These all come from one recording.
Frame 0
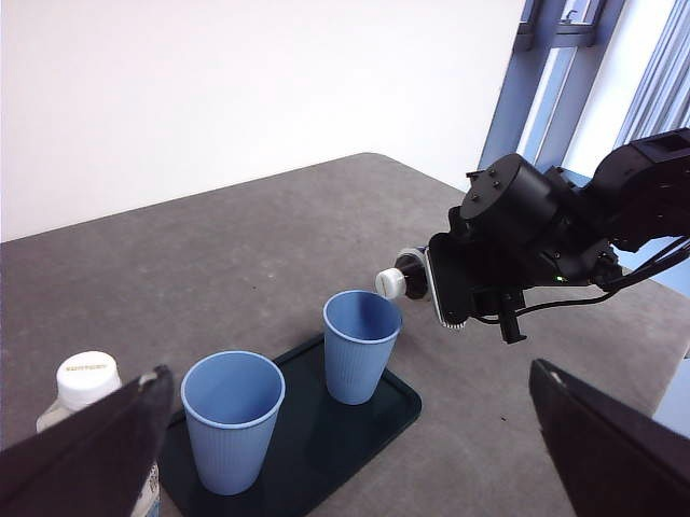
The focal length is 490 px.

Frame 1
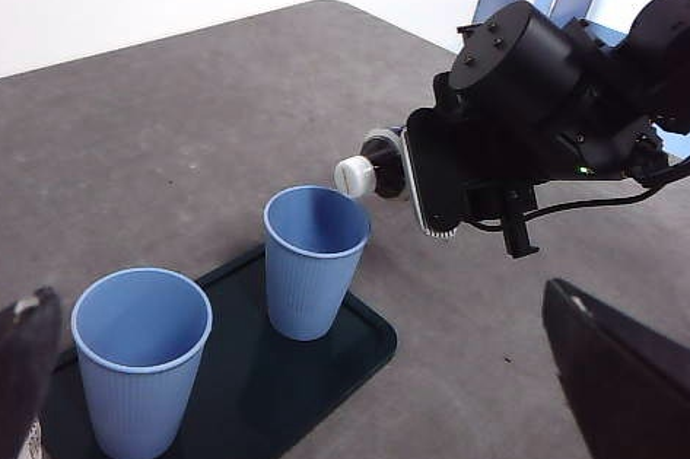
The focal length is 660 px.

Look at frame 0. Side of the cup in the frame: left.
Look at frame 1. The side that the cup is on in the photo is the left.
